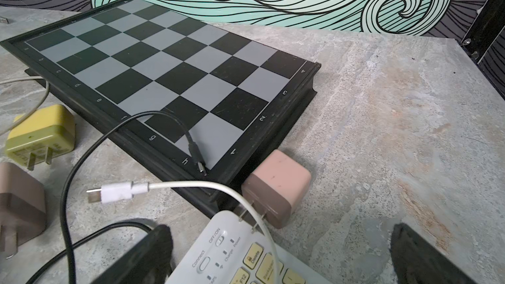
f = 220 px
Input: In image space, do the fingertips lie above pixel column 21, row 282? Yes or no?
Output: Yes
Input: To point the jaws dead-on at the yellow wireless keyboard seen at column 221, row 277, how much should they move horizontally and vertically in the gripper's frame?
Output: Left: 0.039 metres, then down: 0.076 metres
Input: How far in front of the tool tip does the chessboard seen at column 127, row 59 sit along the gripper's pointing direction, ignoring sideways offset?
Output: 0.190 metres
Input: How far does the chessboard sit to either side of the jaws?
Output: Left: 0.175 metres
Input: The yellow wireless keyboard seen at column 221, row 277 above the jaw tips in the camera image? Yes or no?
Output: No
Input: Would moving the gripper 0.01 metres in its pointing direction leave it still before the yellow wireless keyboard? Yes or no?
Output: Yes
